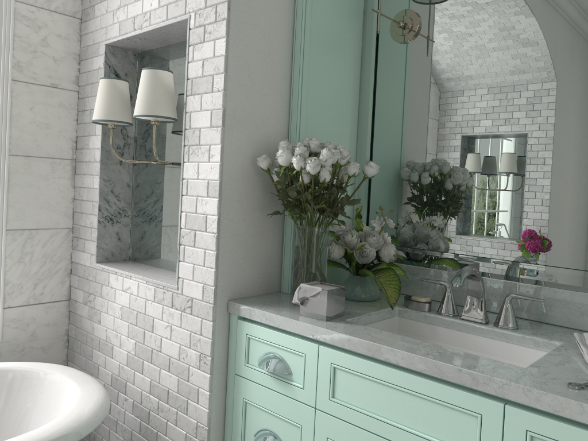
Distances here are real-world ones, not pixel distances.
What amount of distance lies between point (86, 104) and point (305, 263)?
1530 millimetres

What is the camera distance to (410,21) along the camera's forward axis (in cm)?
224

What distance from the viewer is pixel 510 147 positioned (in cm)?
197

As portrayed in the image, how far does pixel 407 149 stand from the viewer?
2.27 m

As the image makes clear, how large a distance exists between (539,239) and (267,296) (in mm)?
1067

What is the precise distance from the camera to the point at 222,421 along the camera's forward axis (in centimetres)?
198

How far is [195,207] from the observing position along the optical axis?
2.00 metres

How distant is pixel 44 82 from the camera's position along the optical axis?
8.47 feet

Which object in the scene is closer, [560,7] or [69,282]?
[560,7]

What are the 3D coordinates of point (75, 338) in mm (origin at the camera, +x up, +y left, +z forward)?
(-735, 1152, 2682)

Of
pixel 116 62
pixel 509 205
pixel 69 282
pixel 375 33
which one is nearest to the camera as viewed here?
pixel 509 205

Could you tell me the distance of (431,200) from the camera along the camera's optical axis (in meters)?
2.19

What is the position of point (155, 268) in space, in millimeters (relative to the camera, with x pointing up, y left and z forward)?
(-337, 674, 2474)

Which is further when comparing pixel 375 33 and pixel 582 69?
pixel 375 33

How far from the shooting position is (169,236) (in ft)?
7.99

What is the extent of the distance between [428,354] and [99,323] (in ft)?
5.66

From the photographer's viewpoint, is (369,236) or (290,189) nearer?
(290,189)

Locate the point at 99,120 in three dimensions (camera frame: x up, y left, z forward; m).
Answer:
(0.35, 0.88, 2.30)

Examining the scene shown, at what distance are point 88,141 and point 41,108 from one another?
279 millimetres

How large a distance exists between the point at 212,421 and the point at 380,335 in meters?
0.80

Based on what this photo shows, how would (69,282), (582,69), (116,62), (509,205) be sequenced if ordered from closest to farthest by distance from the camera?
(582,69), (509,205), (116,62), (69,282)

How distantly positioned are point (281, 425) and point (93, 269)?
132 centimetres

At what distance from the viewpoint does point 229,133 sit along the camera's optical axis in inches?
76.0
